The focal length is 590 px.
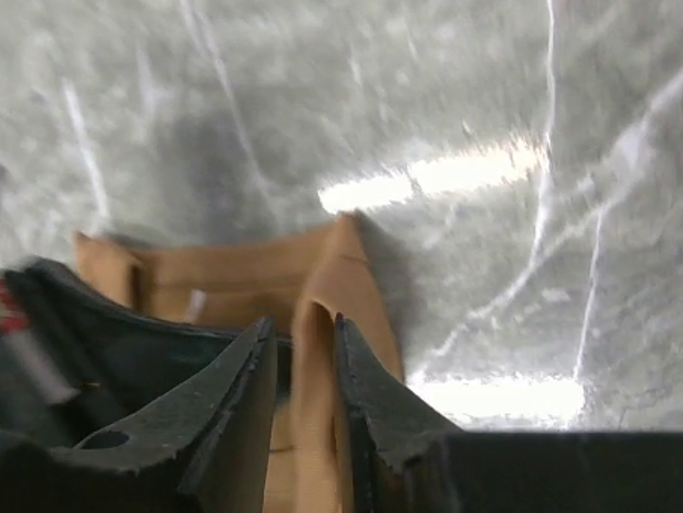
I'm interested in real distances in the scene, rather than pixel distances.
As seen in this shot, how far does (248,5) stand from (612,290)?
0.621 ft

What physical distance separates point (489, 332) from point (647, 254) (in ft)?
0.203

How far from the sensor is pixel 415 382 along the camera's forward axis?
0.247 m

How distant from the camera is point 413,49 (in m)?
0.225

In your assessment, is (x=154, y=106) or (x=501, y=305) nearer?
(x=501, y=305)

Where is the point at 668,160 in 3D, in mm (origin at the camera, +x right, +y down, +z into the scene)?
(104, -30, 190)

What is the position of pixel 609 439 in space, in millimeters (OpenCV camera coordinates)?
(15, 10, 34)

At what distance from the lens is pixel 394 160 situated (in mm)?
236

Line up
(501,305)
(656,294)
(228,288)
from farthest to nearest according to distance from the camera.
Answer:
(228,288) → (501,305) → (656,294)

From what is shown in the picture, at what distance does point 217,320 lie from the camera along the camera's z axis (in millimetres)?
280

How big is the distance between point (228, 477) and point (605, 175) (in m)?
0.161

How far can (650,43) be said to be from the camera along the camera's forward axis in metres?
0.187

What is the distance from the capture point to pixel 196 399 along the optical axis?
0.303 ft

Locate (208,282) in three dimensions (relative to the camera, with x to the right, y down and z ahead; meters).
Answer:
(-0.064, 0.013, 0.286)

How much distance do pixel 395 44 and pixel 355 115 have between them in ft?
0.104

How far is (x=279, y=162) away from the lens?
264mm

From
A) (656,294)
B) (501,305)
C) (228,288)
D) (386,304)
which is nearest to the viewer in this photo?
(656,294)

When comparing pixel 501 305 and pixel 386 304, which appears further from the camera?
pixel 386 304

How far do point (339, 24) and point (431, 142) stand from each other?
0.062 meters

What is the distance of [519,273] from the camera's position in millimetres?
219

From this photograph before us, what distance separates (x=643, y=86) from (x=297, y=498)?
8.44 inches

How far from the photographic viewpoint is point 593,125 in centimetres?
19.9

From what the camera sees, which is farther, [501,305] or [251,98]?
[251,98]
